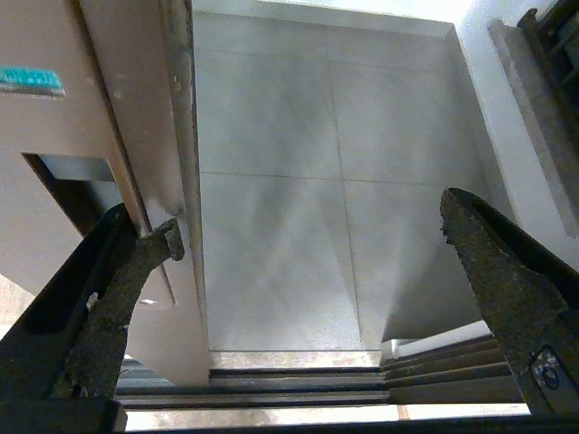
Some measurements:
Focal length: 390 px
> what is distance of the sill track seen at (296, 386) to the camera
112.9cm, roughly.
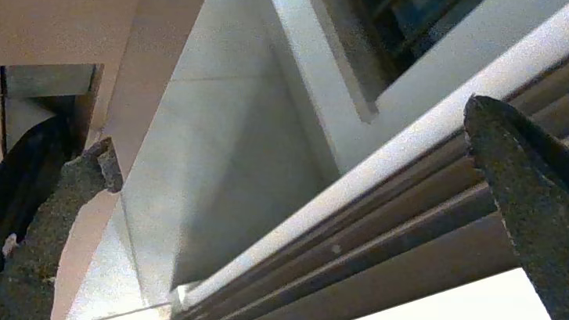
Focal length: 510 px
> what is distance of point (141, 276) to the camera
118.5cm, roughly.
